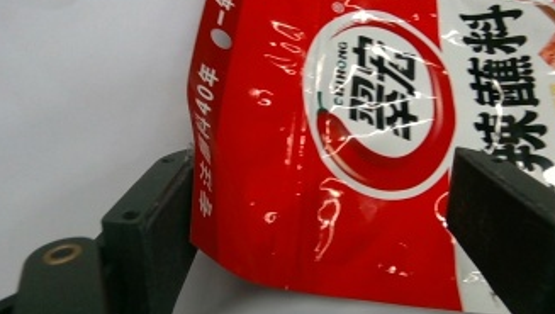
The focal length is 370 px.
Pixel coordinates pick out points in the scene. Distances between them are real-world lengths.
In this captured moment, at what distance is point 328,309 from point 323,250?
0.061ft

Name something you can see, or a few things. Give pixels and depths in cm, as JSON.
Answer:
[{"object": "packet", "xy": [403, 126], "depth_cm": 14.2}]

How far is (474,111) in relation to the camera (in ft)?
0.483

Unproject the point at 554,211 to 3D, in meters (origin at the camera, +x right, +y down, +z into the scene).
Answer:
(0.050, 0.010, 0.065)

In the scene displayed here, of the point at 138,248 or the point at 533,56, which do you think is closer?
the point at 138,248

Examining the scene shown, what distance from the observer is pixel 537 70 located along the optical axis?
15.2cm

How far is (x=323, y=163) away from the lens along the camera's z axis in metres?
0.133

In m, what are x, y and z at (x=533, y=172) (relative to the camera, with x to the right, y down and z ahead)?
(0.096, 0.006, 0.134)

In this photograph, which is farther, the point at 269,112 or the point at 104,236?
the point at 269,112

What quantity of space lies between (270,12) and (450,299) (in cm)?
12.7

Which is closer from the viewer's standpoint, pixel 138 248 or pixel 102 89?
pixel 138 248

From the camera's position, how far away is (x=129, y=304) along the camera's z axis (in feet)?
0.232

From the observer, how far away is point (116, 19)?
0.165 meters

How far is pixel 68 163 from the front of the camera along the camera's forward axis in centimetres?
13.2

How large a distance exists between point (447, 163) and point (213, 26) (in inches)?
4.10

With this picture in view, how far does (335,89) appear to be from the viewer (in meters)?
0.146

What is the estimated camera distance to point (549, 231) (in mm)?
64

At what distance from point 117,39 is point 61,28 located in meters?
0.026
